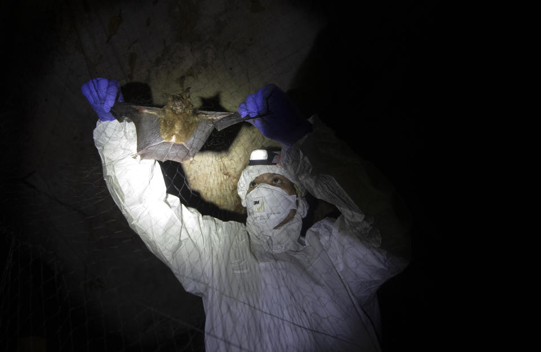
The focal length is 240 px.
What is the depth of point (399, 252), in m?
0.541
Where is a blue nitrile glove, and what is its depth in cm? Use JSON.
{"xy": [275, 115], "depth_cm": 57.8}
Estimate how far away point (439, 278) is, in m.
0.728
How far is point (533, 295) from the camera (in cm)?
62.5
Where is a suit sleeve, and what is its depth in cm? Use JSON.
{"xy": [159, 209], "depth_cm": 57.5}
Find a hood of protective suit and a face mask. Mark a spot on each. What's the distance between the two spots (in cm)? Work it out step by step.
Hood of protective suit: pixel (256, 220), depth: about 69.1 cm
Face mask: pixel (269, 205), depth: about 69.4 cm
Difference across the image: about 5.6 cm
Depth difference = 69.4 - 69.1 = 0.3 cm
Total distance = sqrt(difference across the image^2 + depth difference^2) = sqrt(5.6^2 + 0.3^2) = 5.6 cm
